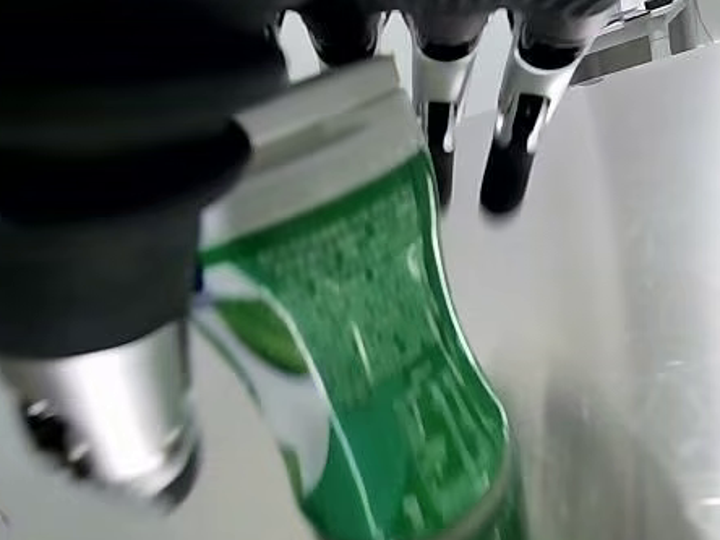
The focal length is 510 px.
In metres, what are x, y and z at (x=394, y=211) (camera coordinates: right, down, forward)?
(0.006, -0.010, 0.087)

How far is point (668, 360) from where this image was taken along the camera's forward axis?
4.95 inches

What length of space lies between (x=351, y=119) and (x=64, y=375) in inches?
2.06

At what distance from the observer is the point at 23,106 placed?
1.81 inches

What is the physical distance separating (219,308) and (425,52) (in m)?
0.087

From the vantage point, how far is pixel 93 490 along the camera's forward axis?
17.8cm

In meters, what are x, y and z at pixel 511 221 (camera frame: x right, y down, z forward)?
(0.072, -0.023, 0.237)

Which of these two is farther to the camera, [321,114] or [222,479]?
[222,479]

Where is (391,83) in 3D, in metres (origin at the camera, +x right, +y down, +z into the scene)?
(0.005, -0.031, 0.083)

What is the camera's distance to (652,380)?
123mm

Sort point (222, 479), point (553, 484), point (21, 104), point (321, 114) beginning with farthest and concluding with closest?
point (222, 479)
point (553, 484)
point (321, 114)
point (21, 104)

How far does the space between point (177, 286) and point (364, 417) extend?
47 mm

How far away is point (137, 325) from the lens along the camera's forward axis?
6.2 centimetres

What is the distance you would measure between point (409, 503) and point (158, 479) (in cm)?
4.9

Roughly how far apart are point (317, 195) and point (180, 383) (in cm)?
3.4

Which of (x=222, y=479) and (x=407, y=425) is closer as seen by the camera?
(x=407, y=425)

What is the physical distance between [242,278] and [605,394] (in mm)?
96

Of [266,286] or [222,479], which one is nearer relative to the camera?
[266,286]

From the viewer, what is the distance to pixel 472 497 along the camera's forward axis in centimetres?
10.6

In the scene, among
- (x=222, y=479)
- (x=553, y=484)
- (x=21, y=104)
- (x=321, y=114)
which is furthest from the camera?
(x=222, y=479)

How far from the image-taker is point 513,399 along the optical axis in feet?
0.446

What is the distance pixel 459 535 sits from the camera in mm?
107

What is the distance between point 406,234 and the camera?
0.088m
